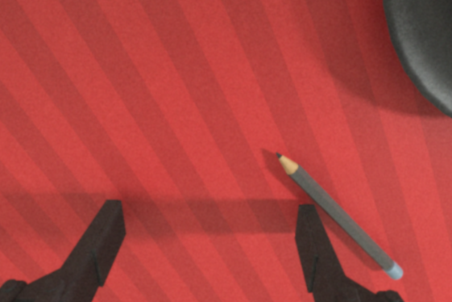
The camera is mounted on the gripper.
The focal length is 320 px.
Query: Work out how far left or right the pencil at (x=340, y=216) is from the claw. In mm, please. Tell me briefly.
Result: Roughly 66 millimeters right for the pencil at (x=340, y=216).
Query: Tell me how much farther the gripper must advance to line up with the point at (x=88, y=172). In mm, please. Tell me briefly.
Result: 6 millimeters or so.
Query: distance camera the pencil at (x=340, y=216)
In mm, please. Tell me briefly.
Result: It's about 160 millimeters away.
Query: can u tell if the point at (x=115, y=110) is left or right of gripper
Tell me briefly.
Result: Left.
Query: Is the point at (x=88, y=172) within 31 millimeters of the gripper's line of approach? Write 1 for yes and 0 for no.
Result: 0
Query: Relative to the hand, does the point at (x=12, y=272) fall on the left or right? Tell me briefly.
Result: Hmm, left.
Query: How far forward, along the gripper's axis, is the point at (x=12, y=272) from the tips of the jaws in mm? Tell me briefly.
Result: Something like 8 millimeters.
